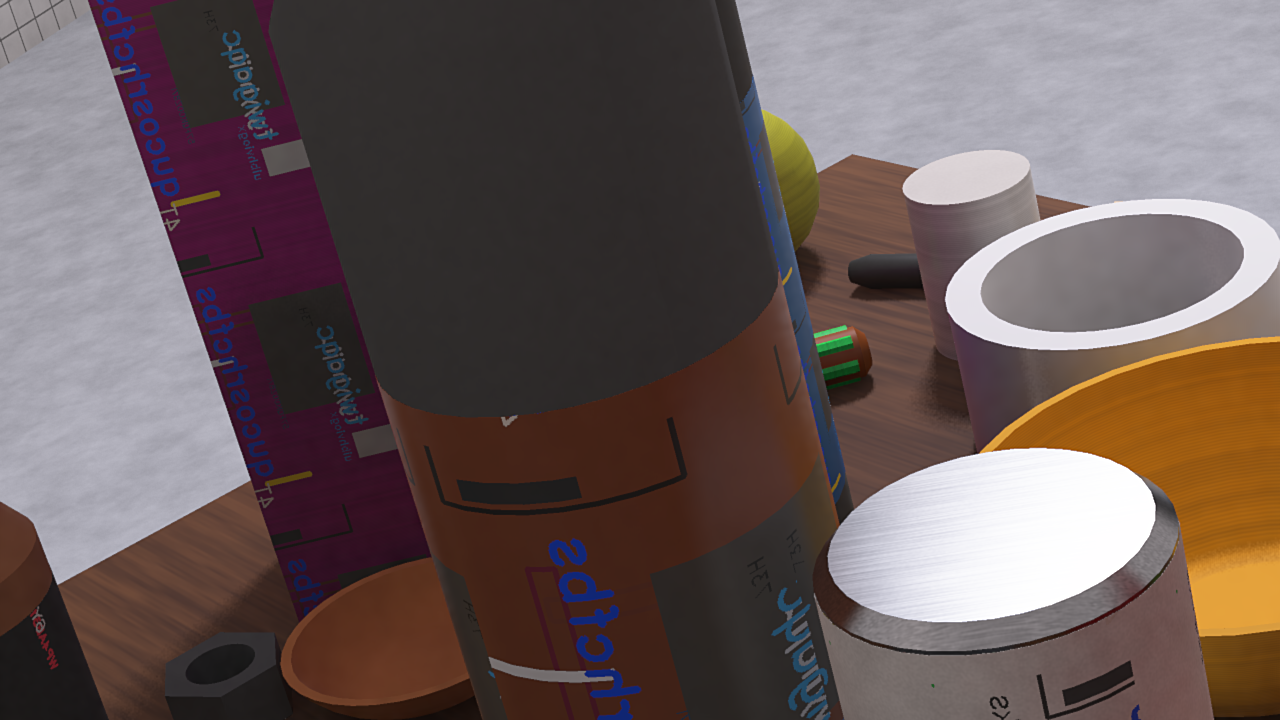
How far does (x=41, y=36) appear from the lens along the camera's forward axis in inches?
189.25

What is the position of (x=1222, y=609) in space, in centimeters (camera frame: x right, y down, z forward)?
(14.9, 6.4, 68.9)

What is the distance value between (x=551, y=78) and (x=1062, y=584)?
0.449 feet

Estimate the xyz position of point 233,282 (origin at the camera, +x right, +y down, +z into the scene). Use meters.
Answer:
(-0.114, -0.022, 0.757)

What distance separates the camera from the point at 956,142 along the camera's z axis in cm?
336.2

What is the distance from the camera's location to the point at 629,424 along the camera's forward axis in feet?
1.75

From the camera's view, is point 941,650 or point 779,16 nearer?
point 941,650

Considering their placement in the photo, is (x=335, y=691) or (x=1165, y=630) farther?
(x=335, y=691)

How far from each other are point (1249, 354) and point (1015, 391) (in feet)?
0.23

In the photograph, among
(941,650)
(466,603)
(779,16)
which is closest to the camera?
(941,650)

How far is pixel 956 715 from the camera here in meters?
0.52

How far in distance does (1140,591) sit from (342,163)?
6.86 inches

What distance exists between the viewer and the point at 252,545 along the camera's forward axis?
33.89 inches

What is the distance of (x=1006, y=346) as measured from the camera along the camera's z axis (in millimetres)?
752

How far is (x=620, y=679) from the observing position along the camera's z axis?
1.832ft

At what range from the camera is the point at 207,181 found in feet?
2.44

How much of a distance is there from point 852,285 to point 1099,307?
0.12 meters
